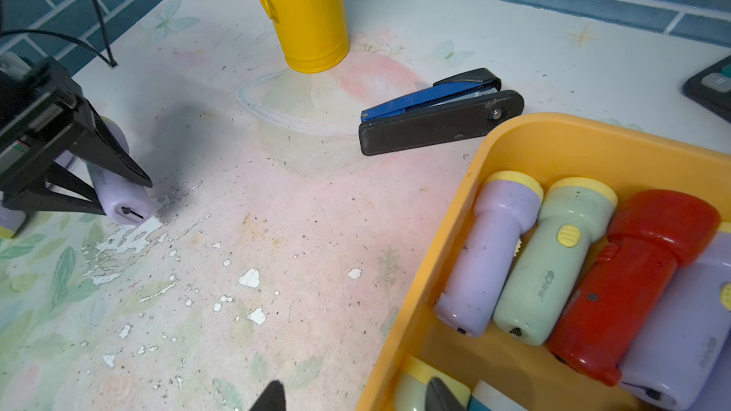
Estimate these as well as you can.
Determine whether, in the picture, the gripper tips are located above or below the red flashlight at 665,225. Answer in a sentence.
In the picture, the gripper tips are below the red flashlight at 665,225.
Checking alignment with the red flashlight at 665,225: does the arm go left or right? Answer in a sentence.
Relative to the end effector, the red flashlight at 665,225 falls on the right.
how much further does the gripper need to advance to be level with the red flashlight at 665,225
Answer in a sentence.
The axial distance from the jaws to the red flashlight at 665,225 is 97mm.
